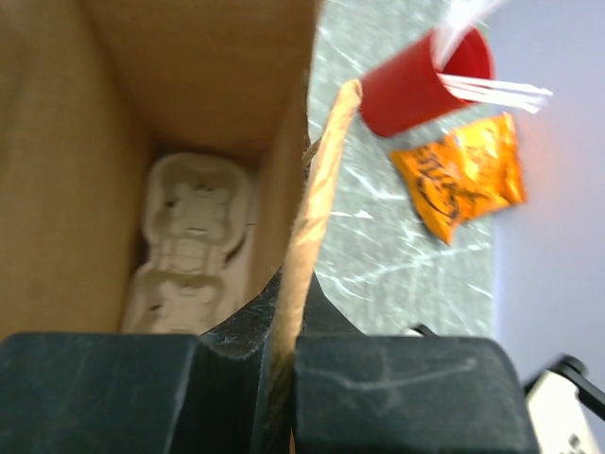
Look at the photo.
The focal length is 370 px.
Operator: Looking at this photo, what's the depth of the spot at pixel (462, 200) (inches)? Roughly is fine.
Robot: 23 inches
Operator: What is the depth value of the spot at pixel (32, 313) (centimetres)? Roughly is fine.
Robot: 16 centimetres
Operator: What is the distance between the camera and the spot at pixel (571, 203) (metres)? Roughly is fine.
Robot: 0.58 metres
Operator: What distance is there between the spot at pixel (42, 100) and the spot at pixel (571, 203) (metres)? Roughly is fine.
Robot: 0.67 metres
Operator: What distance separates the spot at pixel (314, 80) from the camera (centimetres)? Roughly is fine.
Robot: 52 centimetres
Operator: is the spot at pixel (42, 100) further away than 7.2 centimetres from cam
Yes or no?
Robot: yes
